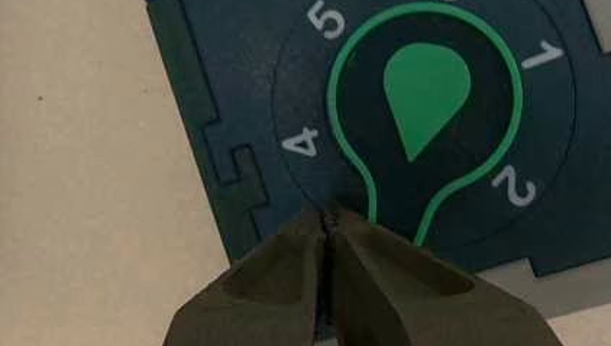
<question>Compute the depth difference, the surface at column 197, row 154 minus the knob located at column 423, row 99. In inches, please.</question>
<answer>1.1</answer>
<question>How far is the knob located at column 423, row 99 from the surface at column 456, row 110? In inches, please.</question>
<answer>0.3</answer>
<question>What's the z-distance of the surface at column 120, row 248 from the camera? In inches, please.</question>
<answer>10.3</answer>
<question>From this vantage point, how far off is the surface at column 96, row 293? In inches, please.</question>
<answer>10.5</answer>
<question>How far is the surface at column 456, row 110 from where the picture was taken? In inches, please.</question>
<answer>5.3</answer>
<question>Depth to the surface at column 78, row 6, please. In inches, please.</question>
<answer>10.1</answer>
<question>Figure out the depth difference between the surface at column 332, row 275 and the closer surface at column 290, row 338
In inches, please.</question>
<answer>1.9</answer>
